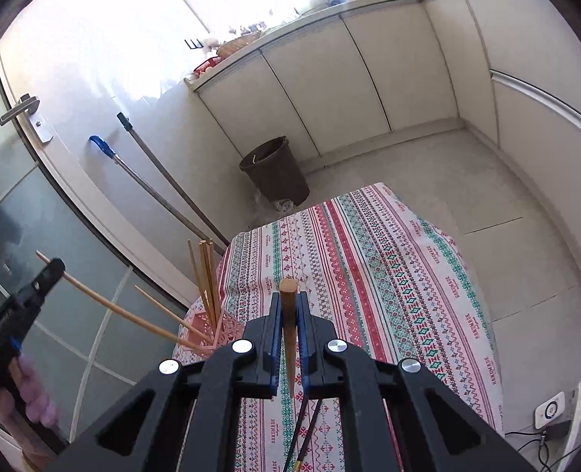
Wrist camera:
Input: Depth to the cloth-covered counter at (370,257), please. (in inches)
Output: ~15.6 in
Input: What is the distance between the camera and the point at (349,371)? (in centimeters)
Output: ~6.0 cm
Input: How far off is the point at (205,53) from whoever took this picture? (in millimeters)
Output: ~1158 mm
